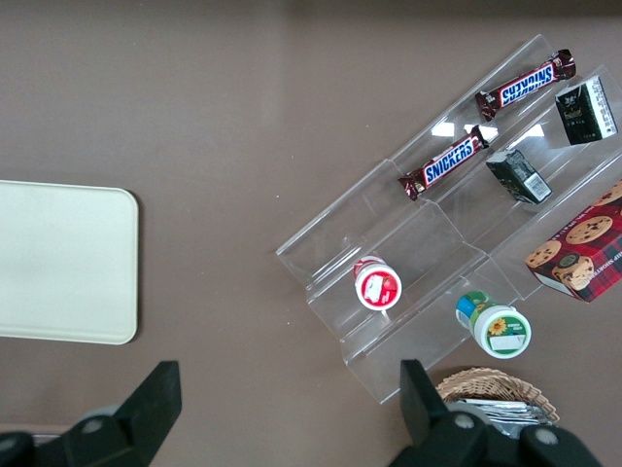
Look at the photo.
Kindly provide the distance between the surface at (x=356, y=383) and the surface at (x=547, y=186). Report lengths in m. No need to be exact.
about 0.40 m
Kindly provide the distance between the surface at (x=480, y=170) and the surface at (x=544, y=154). Report lengths in m. No need to be exact.
about 0.09 m
Kindly provide the distance between the surface at (x=420, y=274) and the surface at (x=480, y=220). Report lengths in m. No need to be exact.
about 0.12 m
How much distance separates the camera from the surface at (x=480, y=220) (m)? No need to be exact.
about 0.59 m
In this picture, how far from the camera is the surface at (x=480, y=170) (m)? No need to be exact.
about 0.57 m
which is deeper the surface at (x=547, y=186) or the surface at (x=215, y=357)
the surface at (x=215, y=357)
